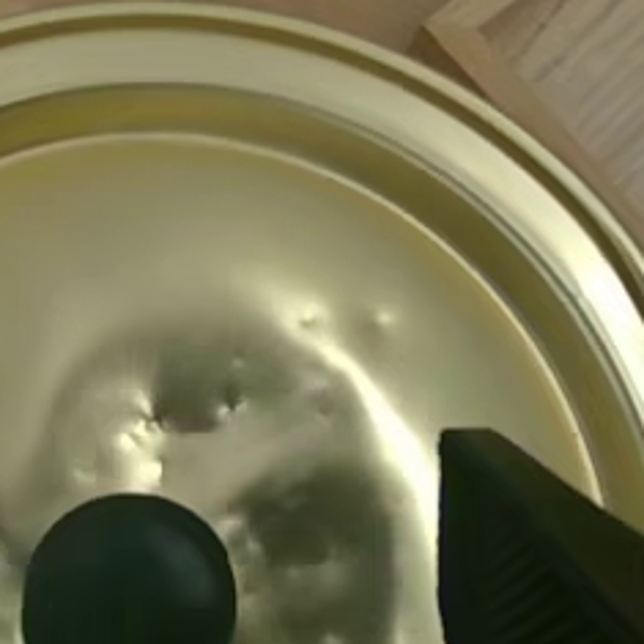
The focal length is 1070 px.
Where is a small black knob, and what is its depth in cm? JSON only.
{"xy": [127, 609], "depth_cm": 13.2}
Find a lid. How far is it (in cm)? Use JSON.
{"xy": [206, 261], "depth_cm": 16.0}
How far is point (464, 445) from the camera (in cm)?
11.0
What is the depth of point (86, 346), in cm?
15.5
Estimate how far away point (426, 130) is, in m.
0.161
